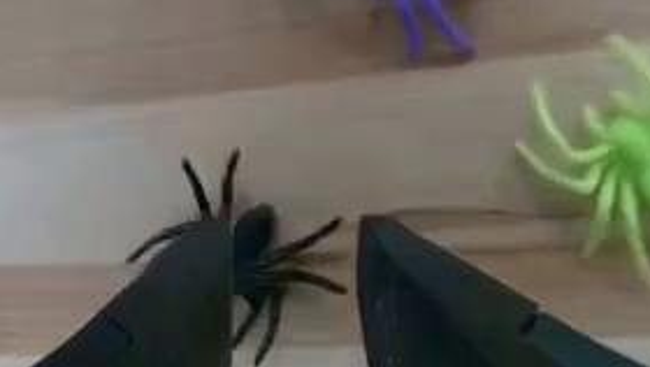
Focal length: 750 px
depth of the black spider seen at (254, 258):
0.122 metres
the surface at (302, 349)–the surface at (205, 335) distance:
0.054 metres
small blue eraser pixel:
can't see any small blue eraser
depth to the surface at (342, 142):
0.115 metres
